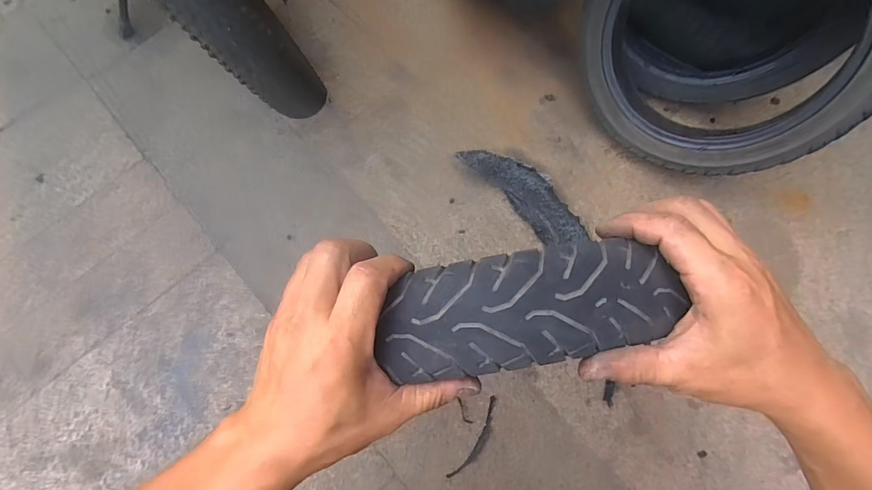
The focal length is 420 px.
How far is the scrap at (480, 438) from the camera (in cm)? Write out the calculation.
Endpoints: (496, 396), (449, 478)
Actual span ≈ 12.1 cm
Span in pixels = sqrt((496 - 449)^2 + (478 - 396)^2) = 95 px
Distance = focal length * actual span / span in pixels = 420 * 12.1 / 95 = 53.5 cm
